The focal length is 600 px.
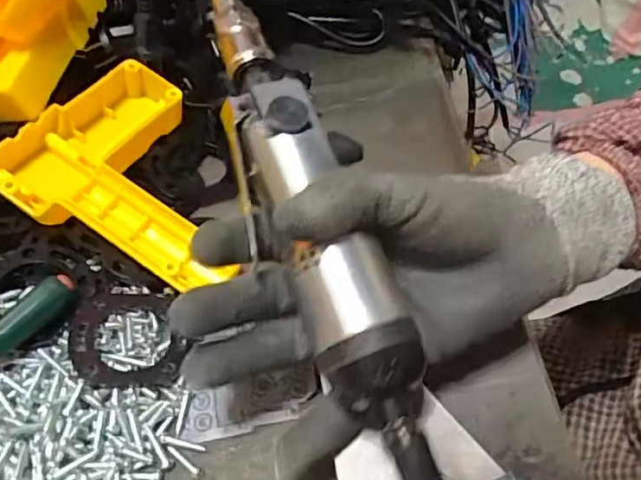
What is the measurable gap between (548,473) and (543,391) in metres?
0.037

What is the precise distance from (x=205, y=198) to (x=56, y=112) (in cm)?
9.6

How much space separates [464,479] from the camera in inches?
9.35

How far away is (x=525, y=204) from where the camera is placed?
0.251 m

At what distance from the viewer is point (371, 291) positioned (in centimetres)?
22.9

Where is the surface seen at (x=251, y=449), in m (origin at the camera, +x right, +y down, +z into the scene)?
(-0.032, 0.098, 0.279)

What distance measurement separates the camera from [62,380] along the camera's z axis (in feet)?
0.934

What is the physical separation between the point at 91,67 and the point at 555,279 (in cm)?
32.1

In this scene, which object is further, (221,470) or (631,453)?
(631,453)

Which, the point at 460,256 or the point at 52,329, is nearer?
the point at 460,256

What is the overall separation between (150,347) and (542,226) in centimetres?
19.8

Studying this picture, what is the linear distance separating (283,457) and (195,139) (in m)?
0.220

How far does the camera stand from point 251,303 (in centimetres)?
24.6

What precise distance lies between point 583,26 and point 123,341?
1615mm

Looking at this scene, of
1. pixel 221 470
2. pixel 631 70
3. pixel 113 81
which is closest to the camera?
pixel 221 470

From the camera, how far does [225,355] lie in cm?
24.3

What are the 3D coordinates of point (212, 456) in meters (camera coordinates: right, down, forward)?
(-0.050, 0.101, 0.280)

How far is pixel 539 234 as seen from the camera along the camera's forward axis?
25.1cm

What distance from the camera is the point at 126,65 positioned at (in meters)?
0.371

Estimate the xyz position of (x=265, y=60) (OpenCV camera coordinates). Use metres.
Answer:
(-0.025, -0.082, 0.278)

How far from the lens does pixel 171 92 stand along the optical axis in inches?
14.48

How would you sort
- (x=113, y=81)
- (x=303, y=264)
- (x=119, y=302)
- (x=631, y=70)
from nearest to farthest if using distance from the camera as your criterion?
(x=303, y=264)
(x=119, y=302)
(x=113, y=81)
(x=631, y=70)

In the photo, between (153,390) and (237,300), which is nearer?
(237,300)
